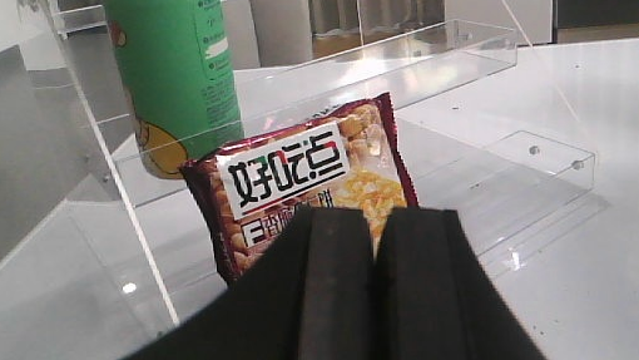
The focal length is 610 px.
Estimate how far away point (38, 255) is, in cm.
50.4
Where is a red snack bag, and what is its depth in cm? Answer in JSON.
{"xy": [336, 159], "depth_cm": 38.1}
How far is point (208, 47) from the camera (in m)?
0.36
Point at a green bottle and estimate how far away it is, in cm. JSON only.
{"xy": [161, 1], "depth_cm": 34.3}
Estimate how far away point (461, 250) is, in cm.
10.0
